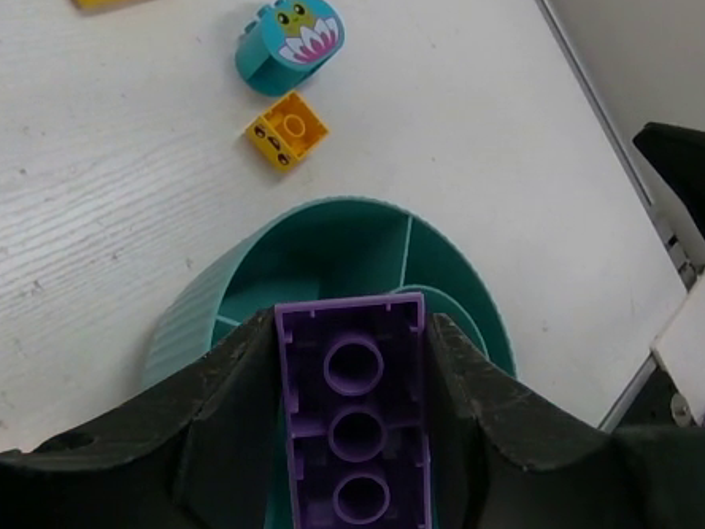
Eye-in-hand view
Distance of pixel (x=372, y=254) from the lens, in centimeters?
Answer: About 28.0 cm
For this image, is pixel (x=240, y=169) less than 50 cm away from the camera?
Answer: Yes
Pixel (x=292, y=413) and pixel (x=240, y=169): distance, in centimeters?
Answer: About 22.1 cm
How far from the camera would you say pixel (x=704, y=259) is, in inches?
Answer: About 24.9 in
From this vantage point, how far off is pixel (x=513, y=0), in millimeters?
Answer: About 555 mm
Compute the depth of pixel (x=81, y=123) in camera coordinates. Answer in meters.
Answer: About 0.295 m
